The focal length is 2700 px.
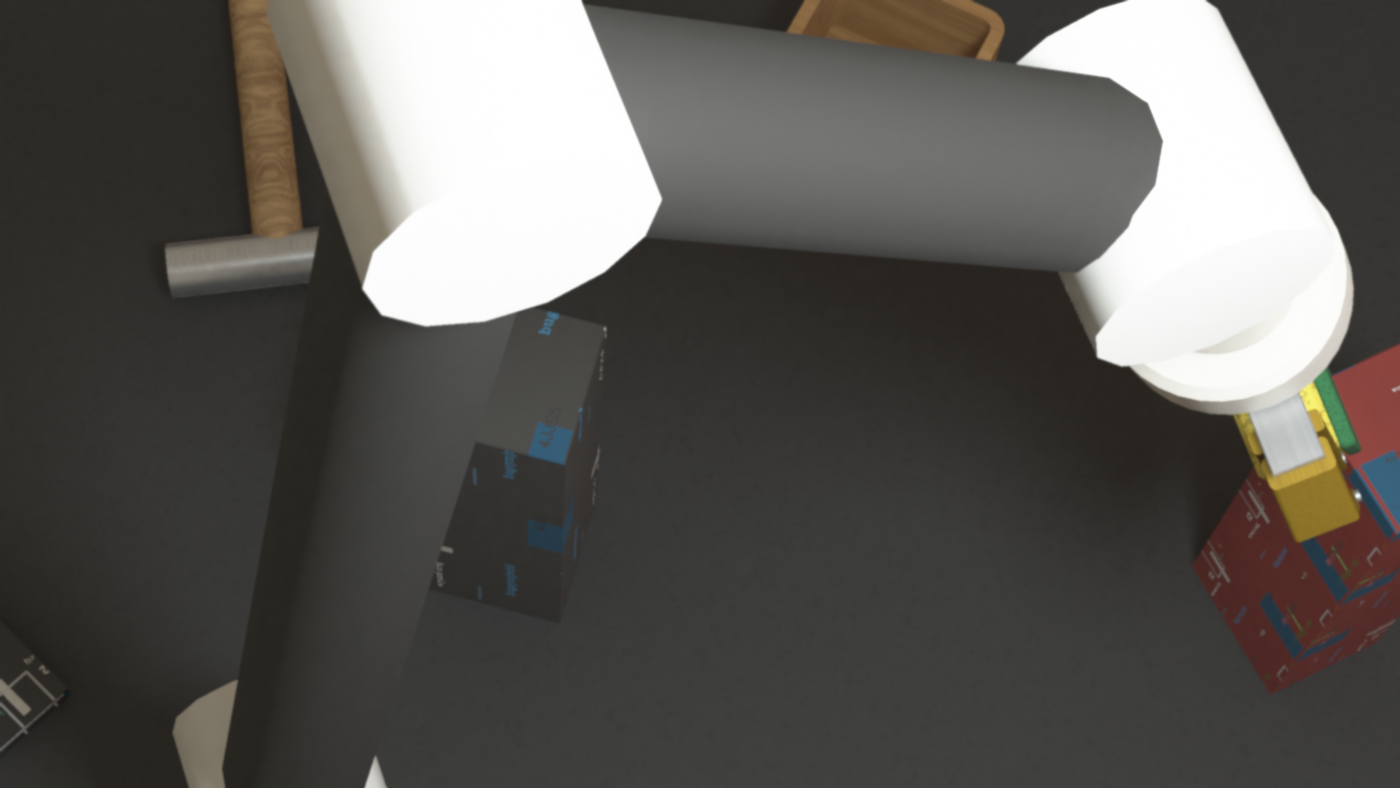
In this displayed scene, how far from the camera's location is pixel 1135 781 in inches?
50.25

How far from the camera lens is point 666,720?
1.275 metres

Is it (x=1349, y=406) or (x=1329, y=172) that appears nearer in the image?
(x=1349, y=406)

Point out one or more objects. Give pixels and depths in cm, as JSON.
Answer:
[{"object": "box", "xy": [1328, 573], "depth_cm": 118.4}]

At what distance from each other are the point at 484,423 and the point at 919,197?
44.0 centimetres

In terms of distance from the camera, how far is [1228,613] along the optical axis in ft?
4.280

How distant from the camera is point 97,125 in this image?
54.78 inches

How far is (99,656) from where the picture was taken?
4.174 ft

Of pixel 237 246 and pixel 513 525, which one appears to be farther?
pixel 237 246

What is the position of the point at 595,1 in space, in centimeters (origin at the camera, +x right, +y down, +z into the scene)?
(-5.6, -20.9, 144.0)

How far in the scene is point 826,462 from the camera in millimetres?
1336

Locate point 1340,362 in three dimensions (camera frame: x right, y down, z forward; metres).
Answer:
(0.326, -0.016, 1.376)

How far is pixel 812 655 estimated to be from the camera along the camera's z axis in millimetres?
1293

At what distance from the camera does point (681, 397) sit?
1.346 m

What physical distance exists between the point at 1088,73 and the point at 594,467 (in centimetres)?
53.2

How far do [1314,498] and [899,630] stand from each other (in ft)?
1.277

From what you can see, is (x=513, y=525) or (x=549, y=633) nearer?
(x=513, y=525)

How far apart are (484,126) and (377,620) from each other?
0.296 m
